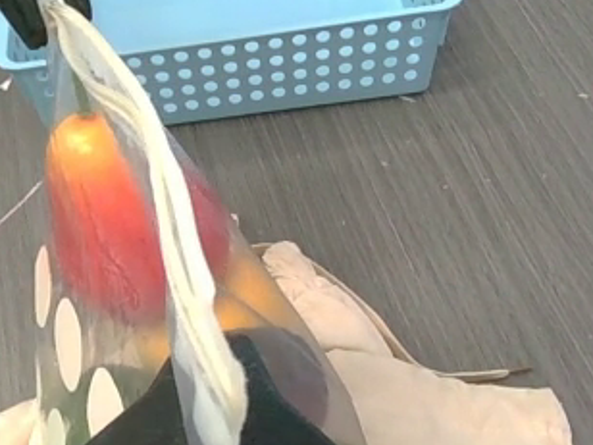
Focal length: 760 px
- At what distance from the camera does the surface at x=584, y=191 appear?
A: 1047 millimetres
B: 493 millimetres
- B: 493 millimetres
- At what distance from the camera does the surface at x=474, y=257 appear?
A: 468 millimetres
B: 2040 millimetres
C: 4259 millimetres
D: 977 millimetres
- A: 468 millimetres
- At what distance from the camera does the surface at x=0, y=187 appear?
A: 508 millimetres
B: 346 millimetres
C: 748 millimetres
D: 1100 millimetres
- A: 508 millimetres
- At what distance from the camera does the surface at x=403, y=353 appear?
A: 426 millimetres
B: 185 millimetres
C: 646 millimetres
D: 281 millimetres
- A: 426 millimetres
